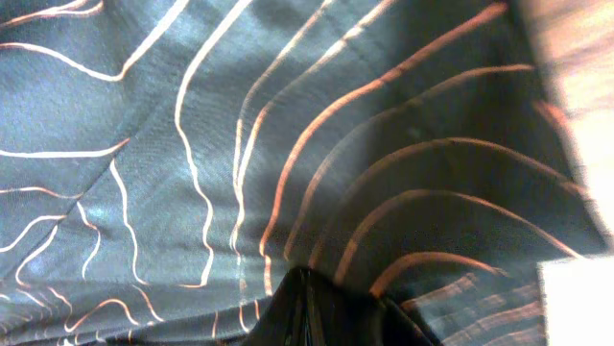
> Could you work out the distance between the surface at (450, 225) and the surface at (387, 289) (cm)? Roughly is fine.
approximately 3 centimetres
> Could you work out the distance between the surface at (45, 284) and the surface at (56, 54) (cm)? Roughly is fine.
approximately 12 centimetres
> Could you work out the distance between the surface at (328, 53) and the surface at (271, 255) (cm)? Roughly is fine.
approximately 7 centimetres
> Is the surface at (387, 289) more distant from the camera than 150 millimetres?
no
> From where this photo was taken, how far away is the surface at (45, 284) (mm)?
approximately 149 millimetres
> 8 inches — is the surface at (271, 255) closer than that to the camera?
yes
